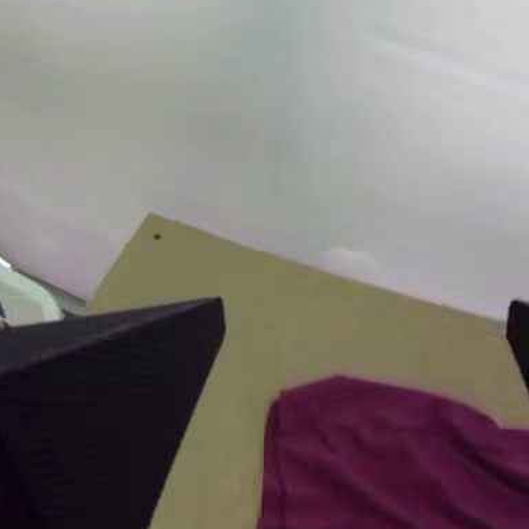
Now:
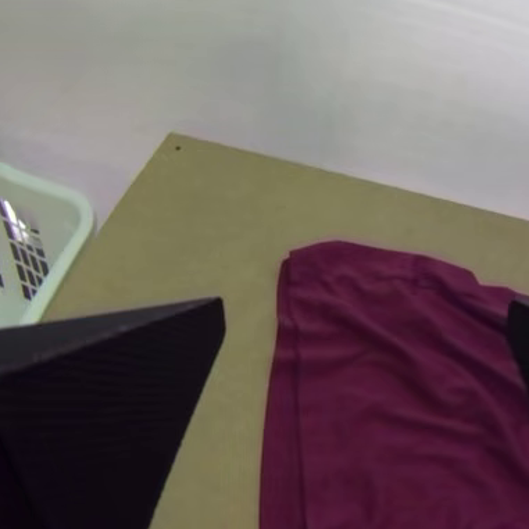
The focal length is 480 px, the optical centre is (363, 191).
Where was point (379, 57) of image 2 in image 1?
[403, 148]
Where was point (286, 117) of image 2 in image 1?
[287, 204]
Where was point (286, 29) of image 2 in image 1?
[288, 106]
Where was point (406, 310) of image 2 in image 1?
[413, 468]
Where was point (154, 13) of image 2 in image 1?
[129, 71]
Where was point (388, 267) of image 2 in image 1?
[396, 412]
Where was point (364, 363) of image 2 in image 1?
out of view
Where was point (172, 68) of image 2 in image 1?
[152, 137]
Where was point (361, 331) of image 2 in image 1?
[360, 496]
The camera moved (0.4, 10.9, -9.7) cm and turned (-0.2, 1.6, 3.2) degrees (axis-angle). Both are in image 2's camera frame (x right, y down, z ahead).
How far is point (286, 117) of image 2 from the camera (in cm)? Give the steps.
In image 1: (287, 204)
Lens distortion: small
Corrected for the turn = (287, 204) rotated by (0.2, -1.6, -3.2) degrees = (274, 207)
Shift in y = 207 − 117 = 90 px
Pixels from centre = 207 − 191 = 16 px
Depth = (focal length × move down − pixels from centre × move ahead) ÷ shift = (480 × 10.9 − 16 × (-9.7)) ÷ 90 = (5232 − (-155.2)) ÷ 90 = 5387.2 ÷ 90 = 59.9 cm
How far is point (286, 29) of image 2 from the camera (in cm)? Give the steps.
In image 1: (288, 106)
Lens distortion: too large to triangulate
Estimated depth ≈ 51.4 cm
